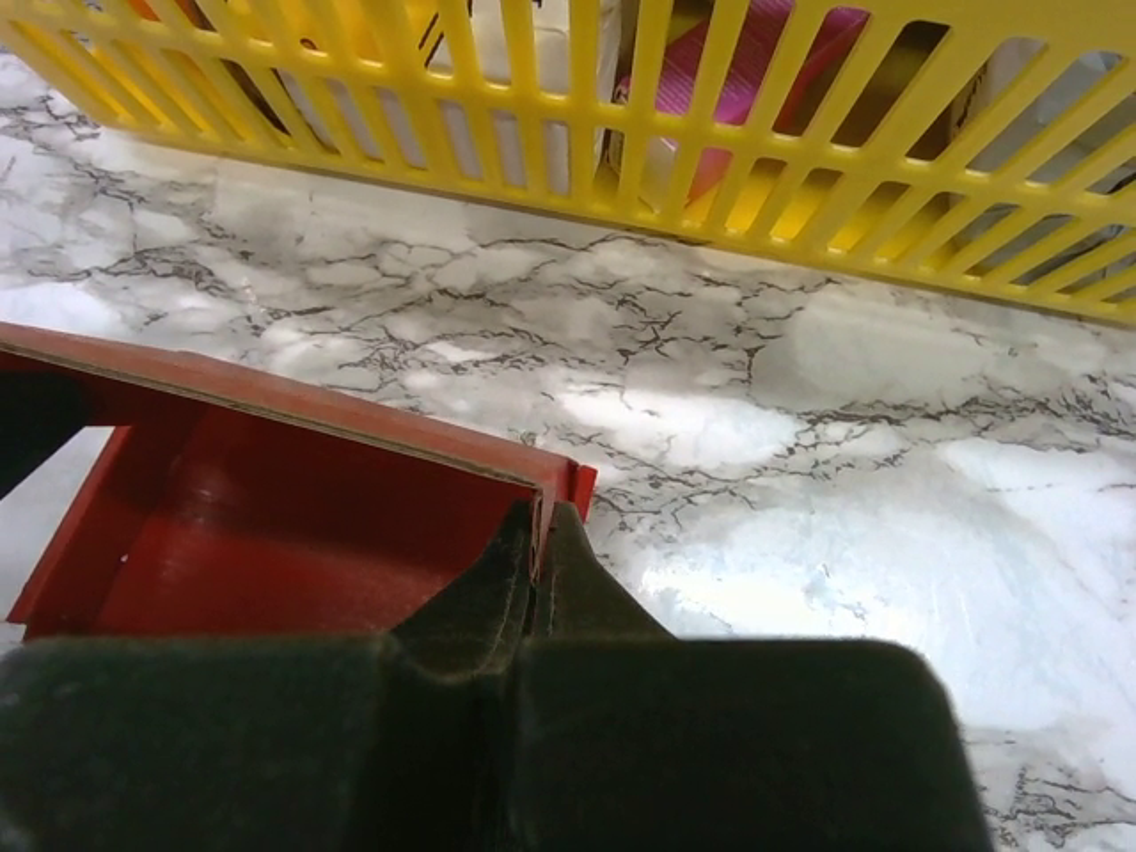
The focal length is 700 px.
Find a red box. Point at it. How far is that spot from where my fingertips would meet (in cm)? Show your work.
Where the fingertips would meet: at (544, 522), depth: about 14.9 cm
Red box: at (251, 501), depth: about 20.3 cm
Ahead = object depth - fingertip depth = 20.3 - 14.9 = 5.4 cm
Right of the fingertips: about -8.8 cm
Down from the fingertips: about 0.1 cm
Distance = sqrt(ahead^2 + right^2 + down^2) = sqrt(5.4^2 + (-8.8)^2 + 0.1^2) = 10.3 cm
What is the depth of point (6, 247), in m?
0.24
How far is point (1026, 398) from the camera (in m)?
0.23
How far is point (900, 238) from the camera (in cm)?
21.4
